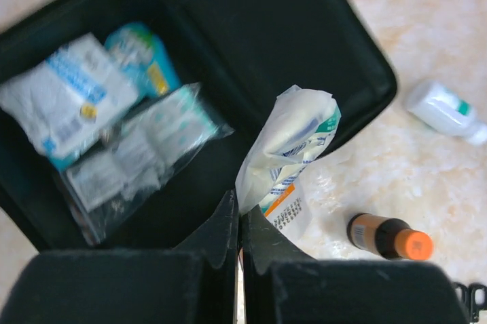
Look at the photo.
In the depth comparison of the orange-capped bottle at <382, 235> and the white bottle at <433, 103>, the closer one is the orange-capped bottle.
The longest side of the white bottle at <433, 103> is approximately 10.8 cm.
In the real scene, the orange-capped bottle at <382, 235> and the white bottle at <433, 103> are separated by 17.6 cm, point to point.
